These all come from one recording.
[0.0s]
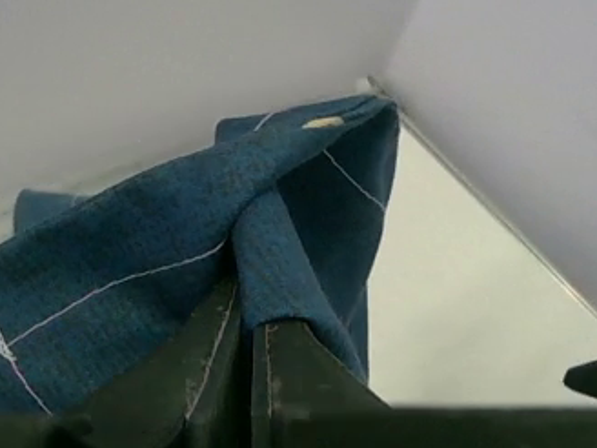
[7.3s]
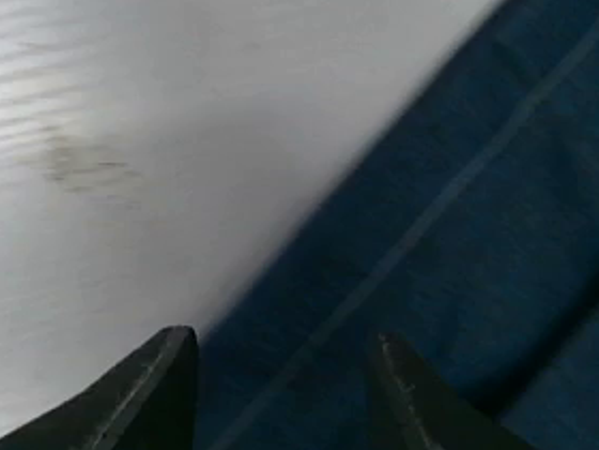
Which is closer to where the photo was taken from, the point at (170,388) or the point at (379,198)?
the point at (170,388)

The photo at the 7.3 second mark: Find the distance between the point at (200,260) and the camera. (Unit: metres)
0.183 metres

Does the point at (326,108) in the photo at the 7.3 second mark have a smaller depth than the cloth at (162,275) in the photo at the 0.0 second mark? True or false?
false

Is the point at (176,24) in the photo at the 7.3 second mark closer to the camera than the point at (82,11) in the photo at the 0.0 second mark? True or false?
true

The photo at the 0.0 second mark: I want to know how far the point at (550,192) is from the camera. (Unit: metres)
0.911 metres

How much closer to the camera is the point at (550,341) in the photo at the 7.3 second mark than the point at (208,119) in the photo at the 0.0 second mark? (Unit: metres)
0.659 metres

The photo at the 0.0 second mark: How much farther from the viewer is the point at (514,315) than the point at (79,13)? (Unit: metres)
0.235 metres

